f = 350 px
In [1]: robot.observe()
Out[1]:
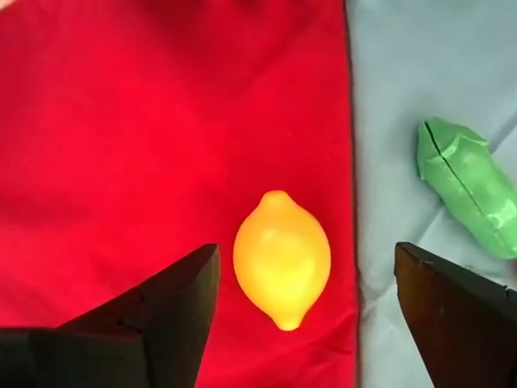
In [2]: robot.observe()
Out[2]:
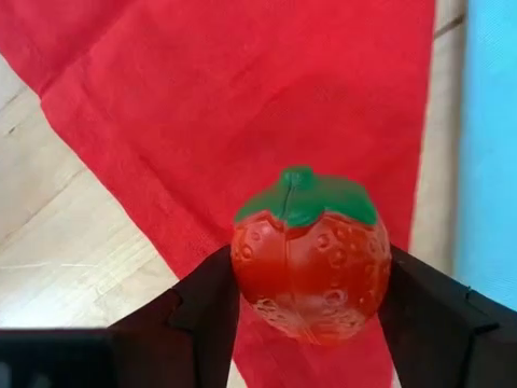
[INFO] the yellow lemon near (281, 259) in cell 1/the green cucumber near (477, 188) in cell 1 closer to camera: the yellow lemon
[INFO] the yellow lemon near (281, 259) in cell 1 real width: 1.7 inches
